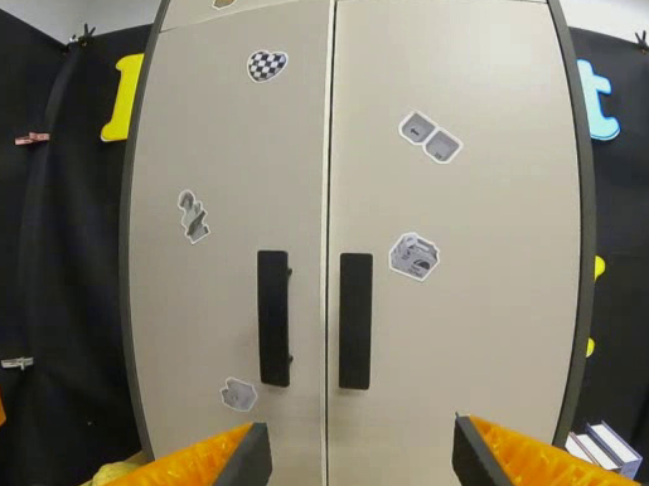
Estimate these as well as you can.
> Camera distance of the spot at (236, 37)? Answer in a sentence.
As far as I can tell, the spot at (236, 37) is 402 millimeters from the camera.
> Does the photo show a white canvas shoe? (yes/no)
No
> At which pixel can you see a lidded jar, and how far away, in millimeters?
I can't tell, because I don't see any lidded jar.
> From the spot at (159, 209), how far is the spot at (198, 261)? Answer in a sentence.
In the real scene, the spot at (159, 209) and the spot at (198, 261) are separated by 84 millimeters, point to point.
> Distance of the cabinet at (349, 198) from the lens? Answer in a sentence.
The distance between the lens and the cabinet at (349, 198) is 387 millimeters.
